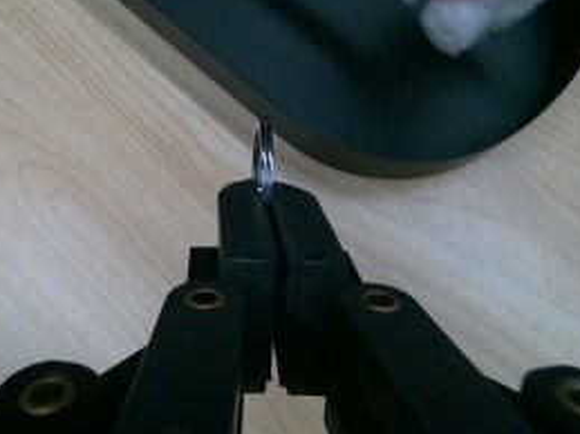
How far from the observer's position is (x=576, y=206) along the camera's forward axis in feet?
0.749

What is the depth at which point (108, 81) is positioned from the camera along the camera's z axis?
22.4cm

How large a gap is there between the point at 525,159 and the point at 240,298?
0.196m

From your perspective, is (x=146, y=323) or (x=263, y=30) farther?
(x=263, y=30)

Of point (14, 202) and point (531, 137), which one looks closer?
point (14, 202)

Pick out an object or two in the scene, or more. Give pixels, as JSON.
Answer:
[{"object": "small metal ring", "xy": [263, 157]}]

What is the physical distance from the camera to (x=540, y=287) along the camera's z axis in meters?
0.221

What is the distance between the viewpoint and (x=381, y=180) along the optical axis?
0.224 m

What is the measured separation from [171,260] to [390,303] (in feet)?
0.493

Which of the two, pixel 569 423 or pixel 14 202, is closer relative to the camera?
pixel 569 423

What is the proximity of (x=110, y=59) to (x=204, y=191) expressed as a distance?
3.22 inches

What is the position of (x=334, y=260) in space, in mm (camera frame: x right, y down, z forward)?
(7, 7, 80)

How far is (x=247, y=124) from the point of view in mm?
225

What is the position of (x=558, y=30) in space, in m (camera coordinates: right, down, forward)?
(0.122, -0.086, 0.239)

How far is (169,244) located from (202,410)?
0.544ft

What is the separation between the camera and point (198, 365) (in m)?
0.059

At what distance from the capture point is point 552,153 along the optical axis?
232 millimetres

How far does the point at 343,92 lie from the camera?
0.229m
